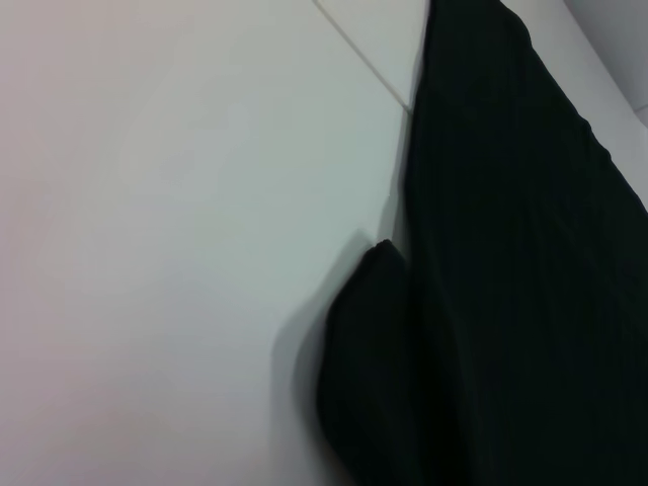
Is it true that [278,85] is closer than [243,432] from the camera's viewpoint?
No

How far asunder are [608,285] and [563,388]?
0.514ft

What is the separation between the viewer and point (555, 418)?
0.333m

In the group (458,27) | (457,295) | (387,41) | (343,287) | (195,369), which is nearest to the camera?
(195,369)

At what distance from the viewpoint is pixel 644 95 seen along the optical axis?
0.924 metres

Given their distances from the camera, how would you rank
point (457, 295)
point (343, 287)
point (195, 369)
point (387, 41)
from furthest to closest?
point (387, 41) → point (457, 295) → point (343, 287) → point (195, 369)

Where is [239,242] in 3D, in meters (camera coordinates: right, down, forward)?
(-0.026, -0.002, 0.207)

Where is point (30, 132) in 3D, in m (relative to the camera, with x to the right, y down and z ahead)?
(-0.076, -0.030, 0.165)

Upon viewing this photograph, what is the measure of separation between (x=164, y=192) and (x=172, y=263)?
24 millimetres

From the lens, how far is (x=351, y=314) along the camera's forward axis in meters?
0.235

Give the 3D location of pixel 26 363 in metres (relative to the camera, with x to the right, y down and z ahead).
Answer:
(-0.066, 0.027, 0.141)

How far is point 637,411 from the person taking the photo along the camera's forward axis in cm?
42.7

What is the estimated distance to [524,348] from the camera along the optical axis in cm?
33.9

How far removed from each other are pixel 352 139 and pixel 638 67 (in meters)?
0.782

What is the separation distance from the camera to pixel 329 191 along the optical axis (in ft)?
0.848

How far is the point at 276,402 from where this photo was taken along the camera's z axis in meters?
0.193

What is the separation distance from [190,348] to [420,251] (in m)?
0.143

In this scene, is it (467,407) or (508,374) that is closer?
(467,407)

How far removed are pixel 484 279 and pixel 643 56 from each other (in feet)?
2.378

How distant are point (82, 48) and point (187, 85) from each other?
0.039 meters

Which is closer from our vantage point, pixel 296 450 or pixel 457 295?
pixel 296 450

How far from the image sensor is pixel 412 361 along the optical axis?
0.256m

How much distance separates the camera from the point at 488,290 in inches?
13.08
